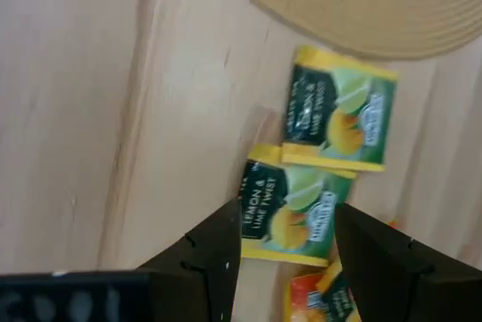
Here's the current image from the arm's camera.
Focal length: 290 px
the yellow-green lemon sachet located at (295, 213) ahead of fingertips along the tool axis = 2.1 inches.
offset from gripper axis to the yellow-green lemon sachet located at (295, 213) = Right: 0.3 inches; down: 1.2 inches.
